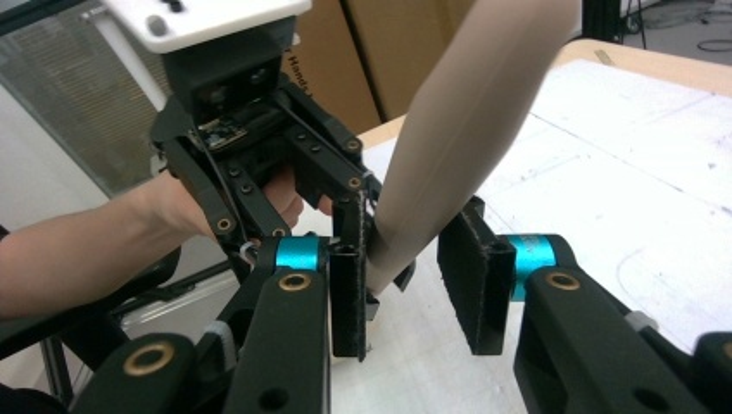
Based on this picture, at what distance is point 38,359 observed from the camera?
136.9 cm

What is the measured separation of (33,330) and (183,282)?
3.981 feet

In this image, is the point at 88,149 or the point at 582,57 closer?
the point at 582,57

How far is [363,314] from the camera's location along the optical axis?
8.5 centimetres

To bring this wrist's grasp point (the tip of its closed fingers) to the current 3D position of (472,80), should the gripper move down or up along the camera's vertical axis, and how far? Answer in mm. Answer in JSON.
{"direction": "up", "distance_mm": 27}

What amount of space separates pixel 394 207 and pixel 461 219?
0.017 m

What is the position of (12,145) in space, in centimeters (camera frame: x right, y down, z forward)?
(-217.2, -37.1, 228.9)

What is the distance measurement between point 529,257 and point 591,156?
342mm

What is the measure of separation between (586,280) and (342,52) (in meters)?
1.928

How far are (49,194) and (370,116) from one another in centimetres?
223.4

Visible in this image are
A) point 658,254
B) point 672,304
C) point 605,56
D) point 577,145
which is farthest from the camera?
point 605,56

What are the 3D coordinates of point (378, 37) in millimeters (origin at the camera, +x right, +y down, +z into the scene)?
(57, -786, 1737)

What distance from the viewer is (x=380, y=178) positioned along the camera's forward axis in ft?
1.524

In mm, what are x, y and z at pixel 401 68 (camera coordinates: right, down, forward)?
(169, -674, 1830)

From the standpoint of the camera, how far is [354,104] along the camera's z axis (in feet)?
6.466

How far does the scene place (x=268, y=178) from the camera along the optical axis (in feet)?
0.743

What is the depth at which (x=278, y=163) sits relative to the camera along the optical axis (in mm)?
228

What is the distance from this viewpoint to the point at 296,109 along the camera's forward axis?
0.637ft

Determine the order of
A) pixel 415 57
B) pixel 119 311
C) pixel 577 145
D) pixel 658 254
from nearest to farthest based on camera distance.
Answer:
pixel 658 254 → pixel 577 145 → pixel 119 311 → pixel 415 57

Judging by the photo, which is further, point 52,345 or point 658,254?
point 52,345

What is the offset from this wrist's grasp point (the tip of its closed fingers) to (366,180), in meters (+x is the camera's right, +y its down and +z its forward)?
(-0.009, -0.019, 0.069)

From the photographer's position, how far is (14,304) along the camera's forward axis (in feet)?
1.152

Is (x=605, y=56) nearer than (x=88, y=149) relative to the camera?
Yes

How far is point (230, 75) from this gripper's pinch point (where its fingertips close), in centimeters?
10.3

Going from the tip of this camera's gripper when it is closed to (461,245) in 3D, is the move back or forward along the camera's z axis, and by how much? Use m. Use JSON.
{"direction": "back", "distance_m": 0.022}

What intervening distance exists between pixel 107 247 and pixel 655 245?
42.5cm

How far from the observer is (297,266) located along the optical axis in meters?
0.081
